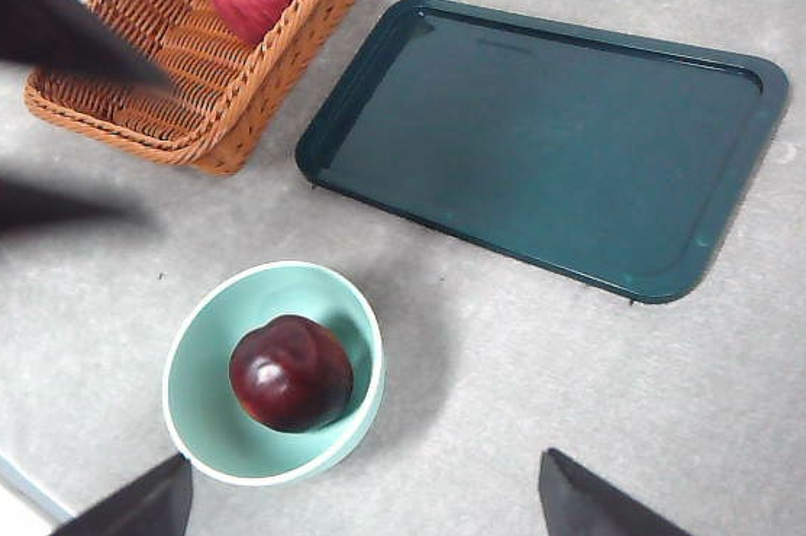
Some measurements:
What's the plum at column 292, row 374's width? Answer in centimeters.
I'd say 6.0 cm.

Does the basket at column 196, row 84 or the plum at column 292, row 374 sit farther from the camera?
The basket is further.

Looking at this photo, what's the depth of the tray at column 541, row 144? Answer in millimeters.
397 mm, roughly.

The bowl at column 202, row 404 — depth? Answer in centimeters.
Around 33.9 cm.

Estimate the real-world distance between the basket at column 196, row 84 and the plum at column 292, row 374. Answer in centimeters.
The distance is about 30.3 cm.

